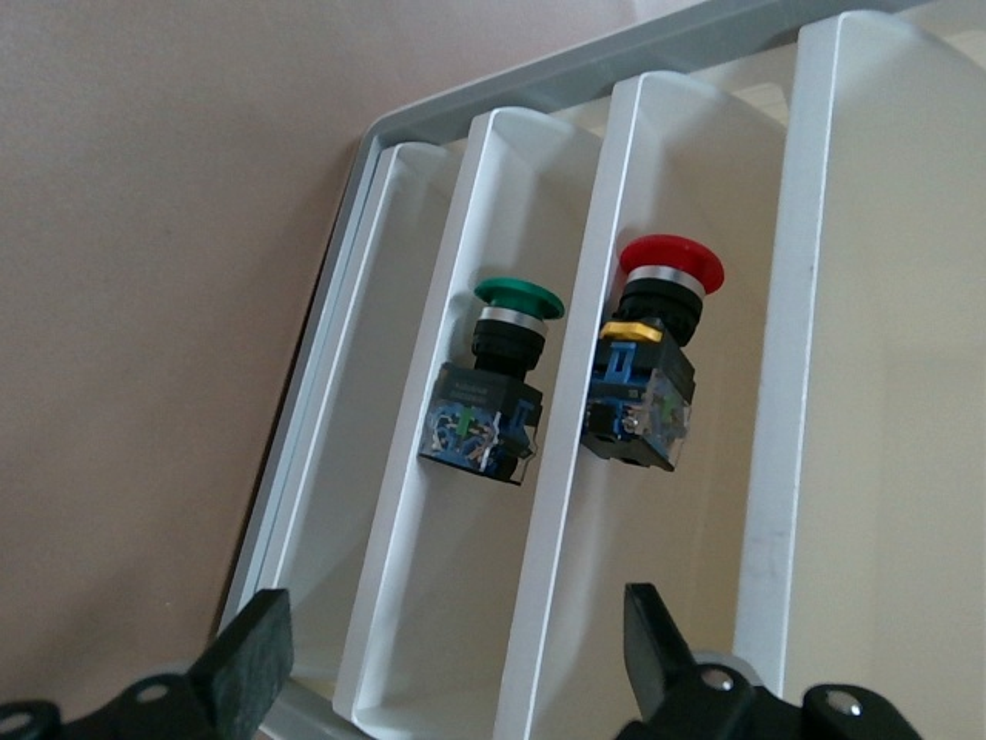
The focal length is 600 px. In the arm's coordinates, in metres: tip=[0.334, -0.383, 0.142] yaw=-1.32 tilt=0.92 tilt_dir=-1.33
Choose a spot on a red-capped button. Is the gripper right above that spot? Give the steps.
Red-capped button: pixel (663, 250)
Where the gripper would land: (197, 505)
Gap right in the picture: about 0.077 m
Gap up in the picture: about 0.099 m
Picture right, in the arm's axes = (cos(yaw), sin(yaw)) = (cos(-1.32), sin(-1.32)) = (0.248, -0.969)
Picture up, in the arm's axes = (-sin(yaw), cos(yaw)) = (0.969, 0.248)
Move = gap right * picture right + gap up * picture up = 0.077 * (0.248, -0.969) + 0.099 * (0.969, 0.248) = (0.115, -0.050) m
New position = tip + move = (0.334, -0.383) + (0.115, -0.050) = (0.449, -0.433) m
Distance to move = sqrt(0.115^2 + (-0.050)^2) = 0.125 m
Lined up (within 0.02 m)? 0.125 >= 0.02, so no
